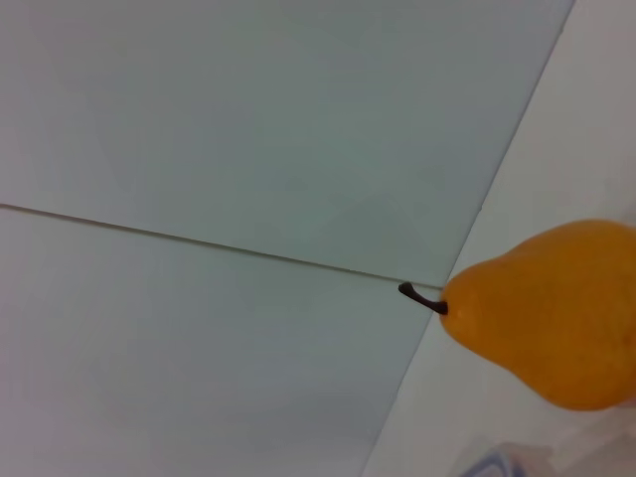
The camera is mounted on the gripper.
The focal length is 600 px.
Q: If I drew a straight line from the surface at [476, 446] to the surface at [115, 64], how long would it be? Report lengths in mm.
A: About 363 millimeters.
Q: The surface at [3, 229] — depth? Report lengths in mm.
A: 469 millimeters or so.
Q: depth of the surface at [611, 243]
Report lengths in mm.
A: It's roughly 255 millimeters from the lens.
